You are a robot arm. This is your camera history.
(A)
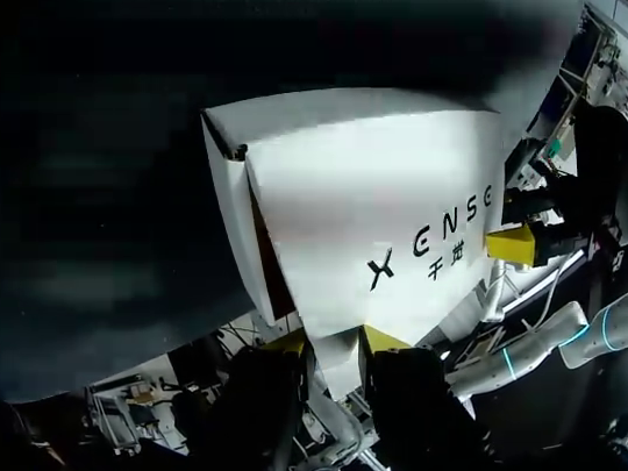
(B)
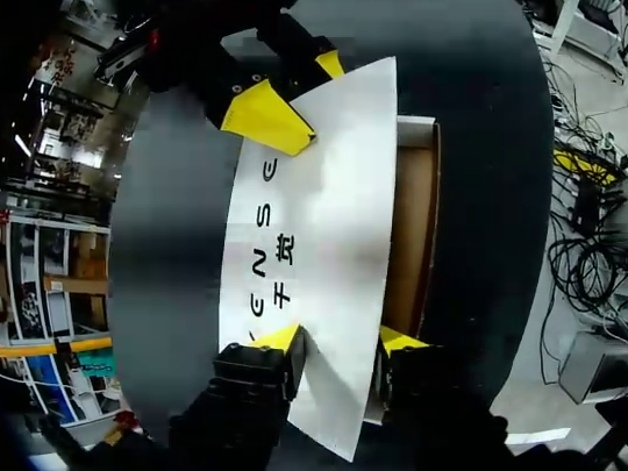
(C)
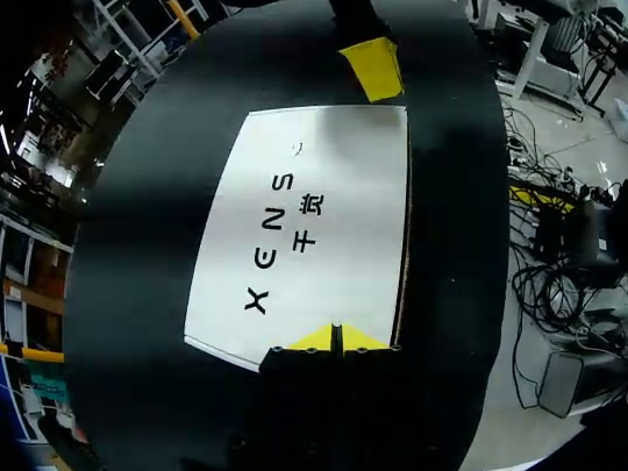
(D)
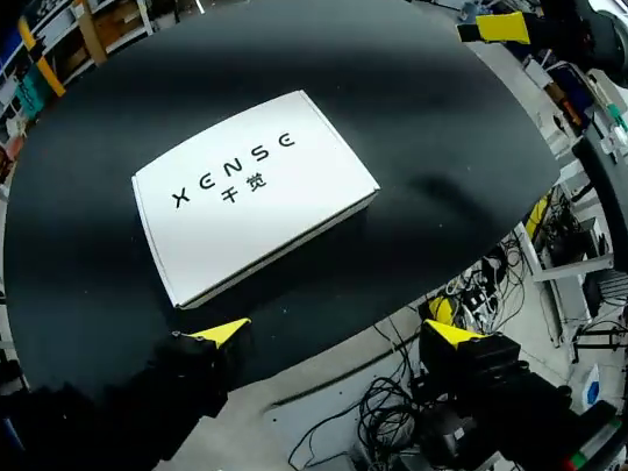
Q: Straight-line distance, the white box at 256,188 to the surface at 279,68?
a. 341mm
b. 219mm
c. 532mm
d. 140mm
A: b
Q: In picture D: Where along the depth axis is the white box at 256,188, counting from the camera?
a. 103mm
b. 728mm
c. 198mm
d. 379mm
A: c
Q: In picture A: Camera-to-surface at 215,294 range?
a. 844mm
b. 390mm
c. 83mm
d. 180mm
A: d
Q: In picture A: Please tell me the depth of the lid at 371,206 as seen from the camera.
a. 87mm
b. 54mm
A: a
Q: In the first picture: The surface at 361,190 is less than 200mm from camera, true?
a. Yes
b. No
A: a
